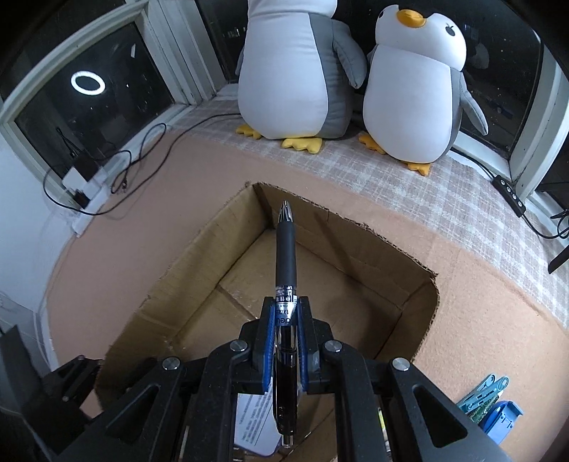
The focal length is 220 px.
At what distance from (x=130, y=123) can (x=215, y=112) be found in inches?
9.35

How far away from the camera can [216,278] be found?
7.97 inches

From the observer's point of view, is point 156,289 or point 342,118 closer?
point 156,289

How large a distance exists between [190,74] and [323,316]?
1.943ft

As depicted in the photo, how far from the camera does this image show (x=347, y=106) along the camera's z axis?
0.786ft

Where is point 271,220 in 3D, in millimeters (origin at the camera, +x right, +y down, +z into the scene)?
(-15, -26, 218)

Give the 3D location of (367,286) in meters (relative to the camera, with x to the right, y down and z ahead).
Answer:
(0.070, 0.034, 0.178)

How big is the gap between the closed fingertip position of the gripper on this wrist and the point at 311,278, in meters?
0.07

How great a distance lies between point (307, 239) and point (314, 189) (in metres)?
0.08

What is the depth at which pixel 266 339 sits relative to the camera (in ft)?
0.27

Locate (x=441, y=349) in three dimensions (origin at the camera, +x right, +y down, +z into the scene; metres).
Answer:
(0.137, 0.090, 0.142)

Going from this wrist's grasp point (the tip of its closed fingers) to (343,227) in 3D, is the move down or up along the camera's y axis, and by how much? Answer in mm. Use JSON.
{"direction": "up", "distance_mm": 50}

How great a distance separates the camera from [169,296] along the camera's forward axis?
0.541ft

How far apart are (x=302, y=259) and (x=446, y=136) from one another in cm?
21.4

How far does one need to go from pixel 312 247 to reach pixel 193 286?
0.372 ft

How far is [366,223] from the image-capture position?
0.696 ft

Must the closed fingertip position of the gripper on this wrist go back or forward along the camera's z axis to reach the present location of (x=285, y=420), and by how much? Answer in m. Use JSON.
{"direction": "back", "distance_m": 0.047}

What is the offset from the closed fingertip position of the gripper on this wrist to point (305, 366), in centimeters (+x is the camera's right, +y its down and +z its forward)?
(0.6, 0.6, -5.9)

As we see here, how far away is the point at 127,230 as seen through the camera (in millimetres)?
285

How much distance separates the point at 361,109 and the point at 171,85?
492 mm

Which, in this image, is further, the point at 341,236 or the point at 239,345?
the point at 341,236

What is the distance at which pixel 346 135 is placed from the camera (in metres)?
0.28

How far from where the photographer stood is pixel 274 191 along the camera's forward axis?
0.17 metres

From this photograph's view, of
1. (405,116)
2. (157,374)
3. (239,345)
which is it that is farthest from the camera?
(405,116)

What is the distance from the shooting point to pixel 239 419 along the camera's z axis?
0.397 ft

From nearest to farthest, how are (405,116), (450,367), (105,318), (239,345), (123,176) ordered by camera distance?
(239,345), (450,367), (405,116), (105,318), (123,176)

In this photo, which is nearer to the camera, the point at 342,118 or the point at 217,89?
the point at 342,118
